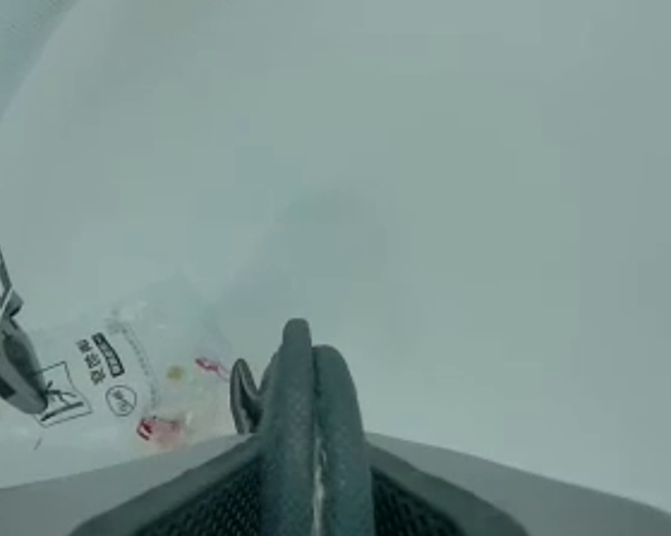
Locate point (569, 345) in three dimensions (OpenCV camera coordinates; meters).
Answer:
(0.272, 0.092, 0.384)

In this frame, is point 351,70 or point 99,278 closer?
point 351,70

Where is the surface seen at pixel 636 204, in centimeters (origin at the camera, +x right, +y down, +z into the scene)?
(38.3, -7.6, 38.8)

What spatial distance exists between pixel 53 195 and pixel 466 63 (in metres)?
1.19

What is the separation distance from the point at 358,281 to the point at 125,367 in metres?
0.32

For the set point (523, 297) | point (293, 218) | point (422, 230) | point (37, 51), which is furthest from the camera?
point (37, 51)

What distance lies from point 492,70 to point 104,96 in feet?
3.92

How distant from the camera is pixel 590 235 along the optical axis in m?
0.40

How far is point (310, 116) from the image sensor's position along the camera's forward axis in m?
0.63

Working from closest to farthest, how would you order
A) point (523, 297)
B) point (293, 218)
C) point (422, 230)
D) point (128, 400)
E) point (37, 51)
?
1. point (128, 400)
2. point (523, 297)
3. point (422, 230)
4. point (293, 218)
5. point (37, 51)

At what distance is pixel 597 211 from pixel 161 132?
2.949 ft

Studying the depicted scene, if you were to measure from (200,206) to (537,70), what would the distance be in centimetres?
63.8

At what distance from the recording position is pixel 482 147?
48.9 centimetres

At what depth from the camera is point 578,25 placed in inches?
18.63

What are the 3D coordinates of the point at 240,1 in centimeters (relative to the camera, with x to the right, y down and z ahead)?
(-26.4, -77.4, 87.6)

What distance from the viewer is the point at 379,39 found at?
621mm

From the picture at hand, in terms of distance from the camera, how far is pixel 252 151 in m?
0.66

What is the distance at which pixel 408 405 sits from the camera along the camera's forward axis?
43.6cm

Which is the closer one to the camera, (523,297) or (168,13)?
(523,297)

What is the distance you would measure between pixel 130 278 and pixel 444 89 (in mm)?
701

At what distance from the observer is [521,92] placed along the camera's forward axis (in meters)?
0.49

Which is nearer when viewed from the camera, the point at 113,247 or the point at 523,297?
the point at 523,297

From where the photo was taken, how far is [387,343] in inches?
18.44
